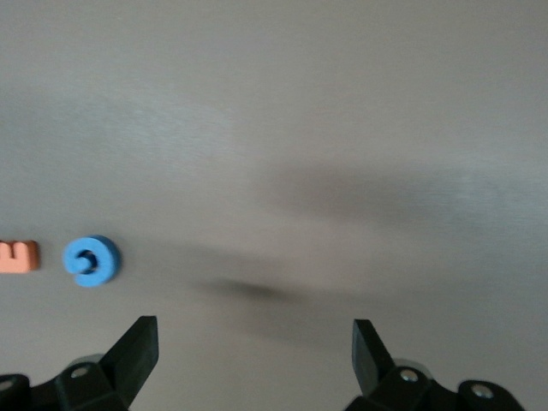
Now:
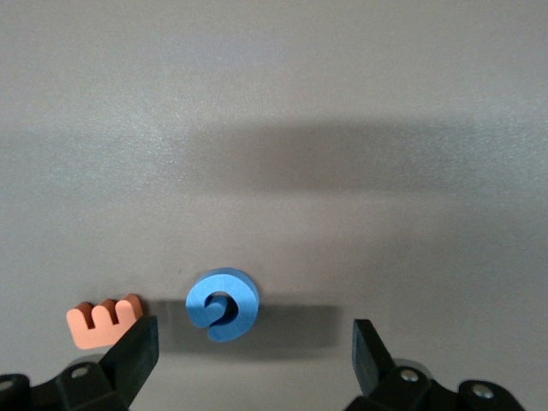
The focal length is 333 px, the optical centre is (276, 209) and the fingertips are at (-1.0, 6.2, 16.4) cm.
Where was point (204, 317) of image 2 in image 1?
[74, 265]
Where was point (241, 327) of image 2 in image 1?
[98, 278]
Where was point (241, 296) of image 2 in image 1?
[101, 256]
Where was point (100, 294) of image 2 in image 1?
[8, 236]
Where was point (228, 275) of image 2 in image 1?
[97, 240]
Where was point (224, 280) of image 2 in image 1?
[93, 242]
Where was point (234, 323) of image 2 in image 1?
[93, 274]
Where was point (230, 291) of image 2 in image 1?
[94, 251]
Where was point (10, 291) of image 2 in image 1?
out of view
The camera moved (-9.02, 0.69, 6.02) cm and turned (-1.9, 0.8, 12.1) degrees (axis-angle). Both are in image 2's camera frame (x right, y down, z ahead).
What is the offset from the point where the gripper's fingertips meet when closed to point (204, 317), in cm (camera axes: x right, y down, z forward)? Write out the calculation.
Match in image 1: (74, 265)
Lens distortion: small
Without the rotation = (74, 265) rotated by (1.9, -0.8, -12.1) degrees = (84, 296)
Parallax in x = 84 - 204 = -120 px
Pixels from centre = 84 - 276 = -192 px
Depth = (focal length · move right - pixels from centre · move ahead) / parallax = (333 · (-9.02) - (-192) · 6.02) / (-120) = (-3003.66 - (-1155.84)) / (-120) = -1847.82 / (-120) = 15.4 cm
Right of the camera = (x - centre x) · depth / focal length = (204 - 276) · 15.4 / 333 = -3.3 cm
Down from the camera = (y - centre y) · depth / focal length = (317 - 209) · 15.4 / 333 = 5.0 cm
From the fingertips = (right, down, depth) - fingertips = (-3.3, 5.0, 15.4) - (-1.0, 6.2, 16.4) = (-2.3, -1.2, -1.0) cm
Between the fingers? maybe
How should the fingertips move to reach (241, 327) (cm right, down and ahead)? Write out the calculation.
Match in image 1: (98, 278)
Lens distortion: small
Without the rotation = (98, 278) rotated by (1.9, -0.8, -12.1) degrees = (111, 303)
Parallax in x = 111 - 241 = -130 px
Pixels from centre = 111 - 276 = -165 px
Depth = (focal length · move right - pixels from centre · move ahead) / parallax = (333 · (-9.02) - (-165) · 6.02) / (-130) = (-3003.66 - (-993.3)) / (-130) = -2010.36 / (-130) = 15.5 cm
Right of the camera = (x - centre x) · depth / focal length = (241 - 276) · 15.5 / 333 = -1.6 cm
Down from the camera = (y - centre y) · depth / focal length = (327 - 209) · 15.5 / 333 = 5.5 cm
From the fingertips = (right, down, depth) - fingertips = (-1.6, 5.5, 15.5) - (-1.0, 6.2, 16.4) = (-0.6, -0.7, -0.9) cm
Between the fingers? yes
